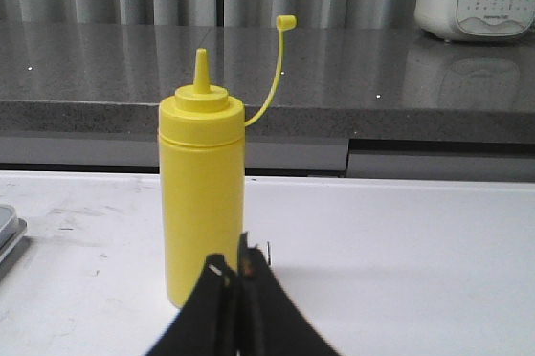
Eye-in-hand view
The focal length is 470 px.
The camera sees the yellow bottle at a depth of 12.2 in.
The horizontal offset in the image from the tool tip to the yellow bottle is 0.8 in left.
